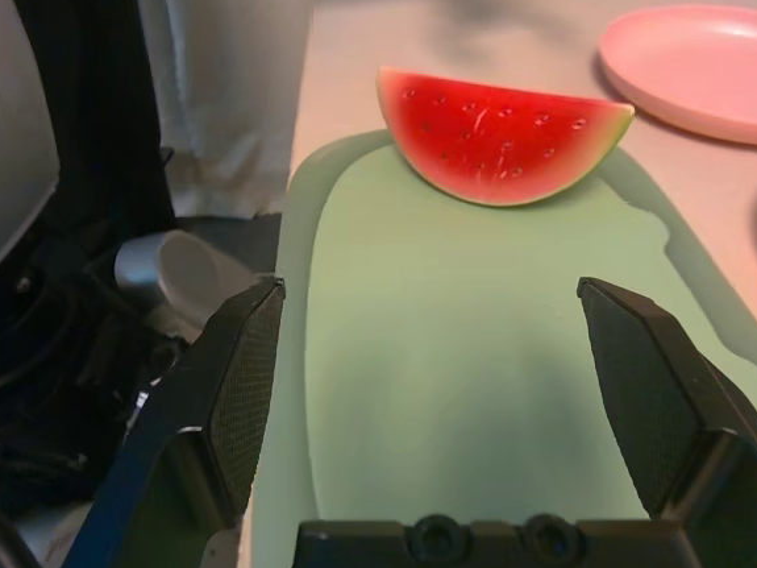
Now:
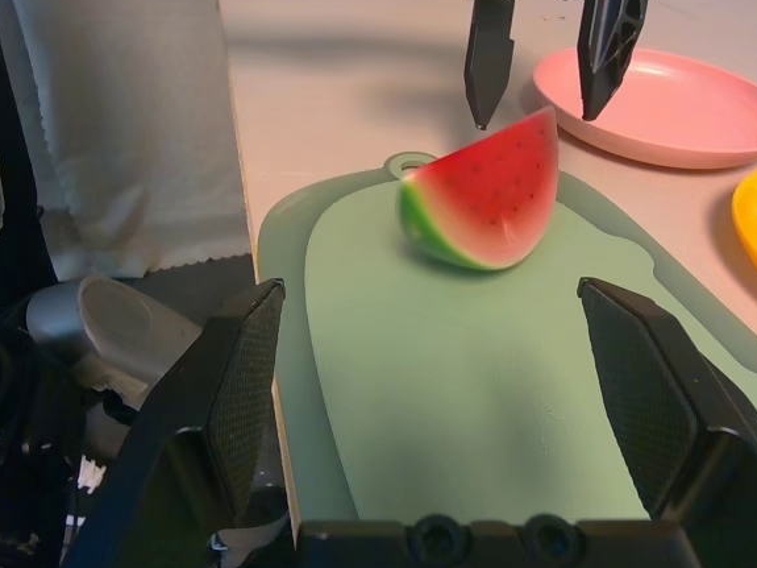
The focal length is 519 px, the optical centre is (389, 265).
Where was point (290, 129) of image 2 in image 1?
[346, 85]
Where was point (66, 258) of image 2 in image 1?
[189, 197]
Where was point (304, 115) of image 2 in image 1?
[363, 72]
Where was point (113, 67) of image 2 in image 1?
[236, 23]
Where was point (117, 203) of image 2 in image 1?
[234, 149]
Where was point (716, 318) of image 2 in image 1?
[718, 301]
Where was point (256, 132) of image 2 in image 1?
[315, 87]
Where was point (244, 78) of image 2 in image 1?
[318, 35]
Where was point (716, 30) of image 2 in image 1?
out of view
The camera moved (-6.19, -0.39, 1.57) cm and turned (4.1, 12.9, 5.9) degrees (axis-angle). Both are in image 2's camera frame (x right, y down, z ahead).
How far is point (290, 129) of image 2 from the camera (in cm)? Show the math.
In image 1: (346, 85)
Lens distortion: small
Corrected for the turn = (346, 85) rotated by (-4.1, -12.9, -5.9) degrees = (209, 130)
Parallax in x = 209 − 290 = -81 px
Pixels from centre = 209 − 389 = -180 px
Depth = (focal length × move right − pixels from centre × move ahead) / parallax = (519 × (-6.19) − (-180) × 1.57) / (-81) = (-3212.61 − (-282.6)) / (-81) = -2930.01 / (-81) = 36.2 cm
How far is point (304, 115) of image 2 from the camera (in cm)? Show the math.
In image 1: (363, 72)
Lens distortion: small
Corrected for the turn = (363, 72) rotated by (-4.1, -12.9, -5.9) degrees = (226, 116)
Parallax in x = 226 − 304 = -78 px
Pixels from centre = 226 − 389 = -163 px
Depth = (focal length × move right − pixels from centre × move ahead) / parallax = (519 × (-6.19) − (-163) × 1.57) / (-78) = (-3212.61 − (-255.91)) / (-78) = -2956.7 / (-78) = 37.9 cm
